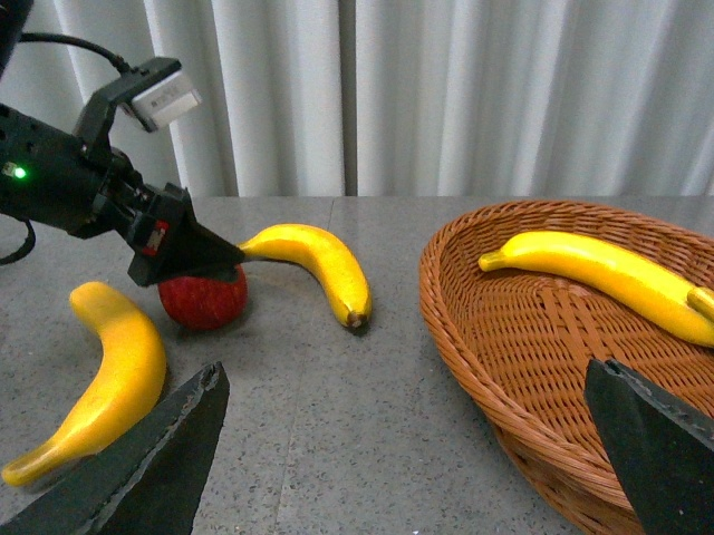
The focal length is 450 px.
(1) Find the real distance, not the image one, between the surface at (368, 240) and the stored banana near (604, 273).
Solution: approximately 24.5 centimetres
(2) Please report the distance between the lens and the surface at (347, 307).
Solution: approximately 34.9 centimetres
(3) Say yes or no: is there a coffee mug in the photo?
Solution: No
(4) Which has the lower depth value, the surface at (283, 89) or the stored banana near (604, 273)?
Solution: the stored banana near (604, 273)
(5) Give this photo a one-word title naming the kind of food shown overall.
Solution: Fruit
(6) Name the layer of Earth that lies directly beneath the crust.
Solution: The mantle
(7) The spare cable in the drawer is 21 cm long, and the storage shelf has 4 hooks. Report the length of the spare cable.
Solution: 21 cm
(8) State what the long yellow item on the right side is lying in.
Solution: A woven basket
